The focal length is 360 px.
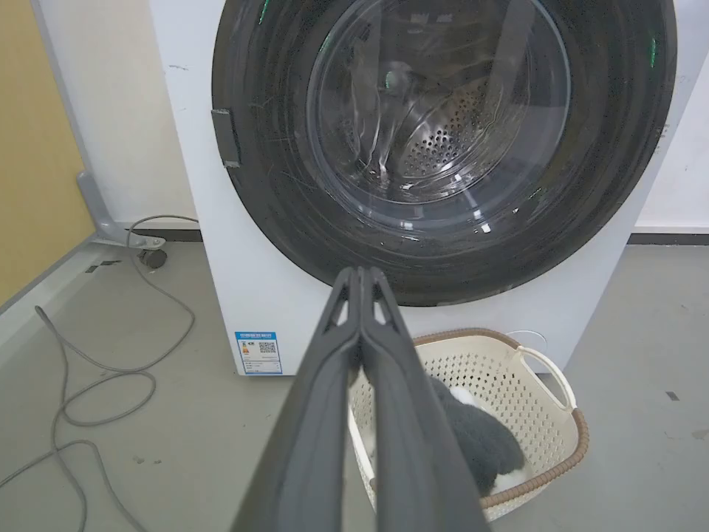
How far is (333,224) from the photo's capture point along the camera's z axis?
1.566ft

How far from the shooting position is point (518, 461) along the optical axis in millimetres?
467

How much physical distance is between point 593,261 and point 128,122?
1110 millimetres

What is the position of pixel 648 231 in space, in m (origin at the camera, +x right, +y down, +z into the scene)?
(0.923, -0.107, 1.071)

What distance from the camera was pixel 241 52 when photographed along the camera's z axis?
0.357 m

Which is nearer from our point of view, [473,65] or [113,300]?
[473,65]

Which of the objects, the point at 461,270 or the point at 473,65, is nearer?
the point at 473,65

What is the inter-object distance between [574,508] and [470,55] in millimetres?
638

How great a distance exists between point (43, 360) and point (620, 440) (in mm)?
1125

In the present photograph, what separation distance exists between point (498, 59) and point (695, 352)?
80.5 cm

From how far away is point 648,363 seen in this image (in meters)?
0.725

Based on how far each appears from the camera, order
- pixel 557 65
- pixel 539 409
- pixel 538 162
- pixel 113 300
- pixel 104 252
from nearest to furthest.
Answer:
1. pixel 557 65
2. pixel 538 162
3. pixel 539 409
4. pixel 113 300
5. pixel 104 252

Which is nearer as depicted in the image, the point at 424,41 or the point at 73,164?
the point at 424,41

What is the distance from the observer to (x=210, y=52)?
379 mm

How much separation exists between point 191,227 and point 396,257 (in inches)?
33.03

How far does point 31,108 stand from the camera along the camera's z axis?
80.8 cm

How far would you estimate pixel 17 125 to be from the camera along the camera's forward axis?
2.545 ft

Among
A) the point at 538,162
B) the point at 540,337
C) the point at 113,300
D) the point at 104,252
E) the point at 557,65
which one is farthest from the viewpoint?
the point at 104,252

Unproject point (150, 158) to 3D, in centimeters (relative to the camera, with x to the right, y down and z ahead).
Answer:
(-56.4, -29.7, 100.4)

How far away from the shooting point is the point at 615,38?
330 mm

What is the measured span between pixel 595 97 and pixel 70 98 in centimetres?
115.6

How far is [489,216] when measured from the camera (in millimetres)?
497

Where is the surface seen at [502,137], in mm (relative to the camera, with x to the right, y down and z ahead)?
(193, -168, 457)
